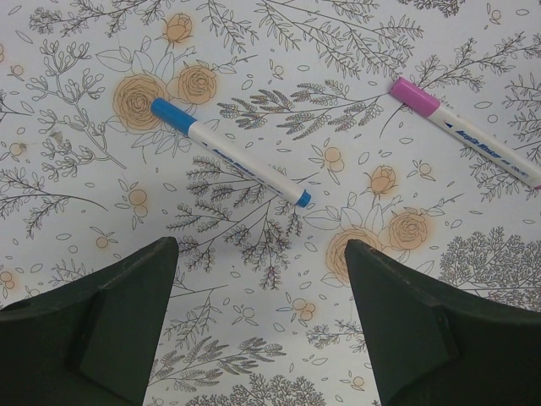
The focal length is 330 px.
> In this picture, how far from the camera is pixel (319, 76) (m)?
about 0.222 metres
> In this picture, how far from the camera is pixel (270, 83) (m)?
about 0.224 metres
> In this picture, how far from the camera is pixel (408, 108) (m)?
about 0.222 metres
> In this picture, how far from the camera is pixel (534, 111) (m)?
about 0.219 metres
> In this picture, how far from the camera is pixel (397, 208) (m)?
about 0.228 metres
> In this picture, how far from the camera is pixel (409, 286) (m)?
about 0.090 metres
